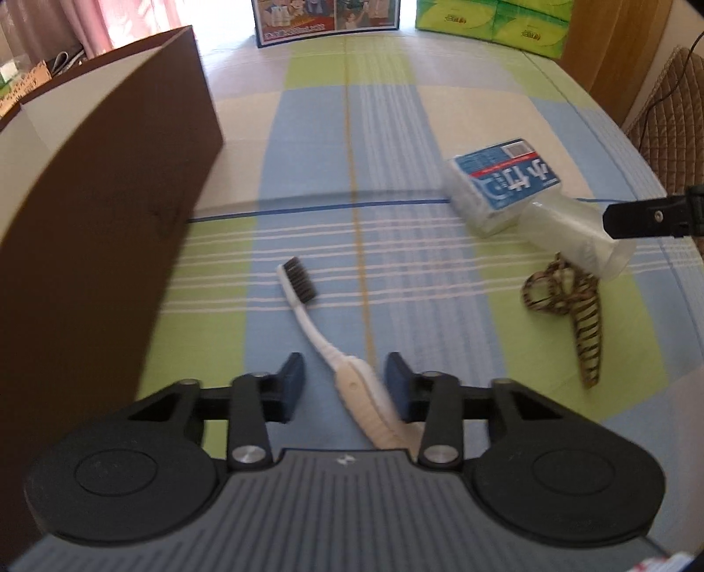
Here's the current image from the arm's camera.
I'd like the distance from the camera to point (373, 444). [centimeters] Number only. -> 14.2
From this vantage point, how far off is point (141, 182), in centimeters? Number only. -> 15.2
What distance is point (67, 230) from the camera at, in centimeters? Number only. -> 10.0
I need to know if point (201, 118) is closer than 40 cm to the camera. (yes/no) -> yes
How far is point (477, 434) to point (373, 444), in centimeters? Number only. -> 5.2
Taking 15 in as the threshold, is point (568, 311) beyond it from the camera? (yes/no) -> no
